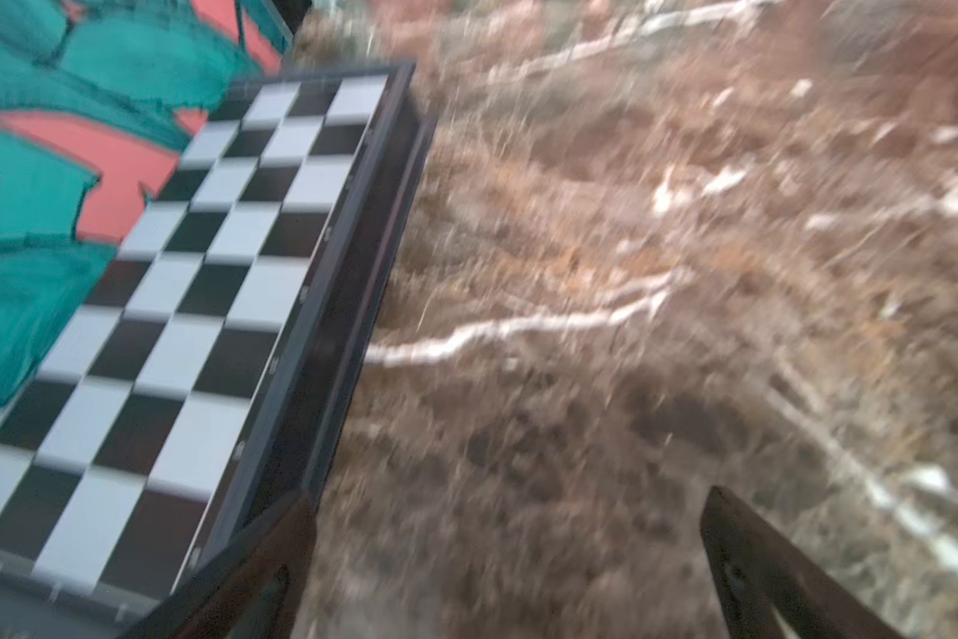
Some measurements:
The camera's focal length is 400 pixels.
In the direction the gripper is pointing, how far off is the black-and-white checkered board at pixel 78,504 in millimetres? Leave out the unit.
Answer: 27
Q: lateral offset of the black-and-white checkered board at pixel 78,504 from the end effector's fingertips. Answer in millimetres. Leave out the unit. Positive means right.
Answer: -145
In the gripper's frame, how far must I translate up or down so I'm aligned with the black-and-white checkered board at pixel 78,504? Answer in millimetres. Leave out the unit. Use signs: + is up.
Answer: -36
